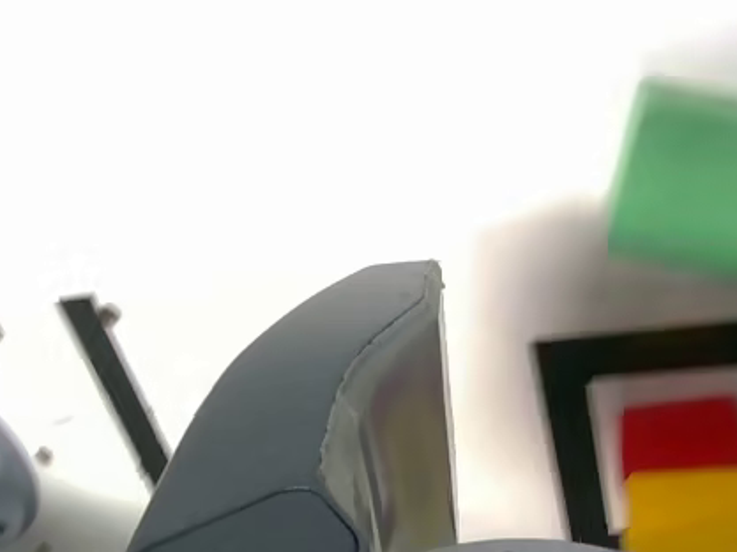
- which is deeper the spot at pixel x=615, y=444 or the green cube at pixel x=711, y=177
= spot at pixel x=615, y=444
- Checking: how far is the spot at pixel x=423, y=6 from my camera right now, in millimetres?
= 206
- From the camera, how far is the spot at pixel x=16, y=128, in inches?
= 10.6
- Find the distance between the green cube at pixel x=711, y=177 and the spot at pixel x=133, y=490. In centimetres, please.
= 28.8
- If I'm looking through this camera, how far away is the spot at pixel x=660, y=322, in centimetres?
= 22.0
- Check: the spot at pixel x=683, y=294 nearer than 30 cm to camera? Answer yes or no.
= yes
